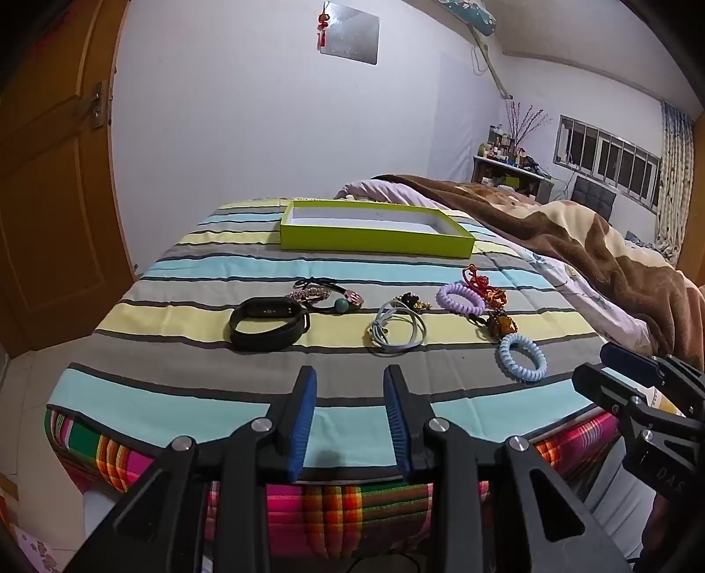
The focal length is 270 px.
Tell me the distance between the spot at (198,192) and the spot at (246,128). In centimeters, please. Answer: 39.9 cm
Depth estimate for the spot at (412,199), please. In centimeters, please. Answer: 73.9 cm
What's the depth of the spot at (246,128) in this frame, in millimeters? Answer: 1062 mm
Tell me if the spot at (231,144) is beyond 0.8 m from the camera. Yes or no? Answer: yes
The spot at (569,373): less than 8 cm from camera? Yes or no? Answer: no
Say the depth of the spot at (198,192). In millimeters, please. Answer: 1108 mm
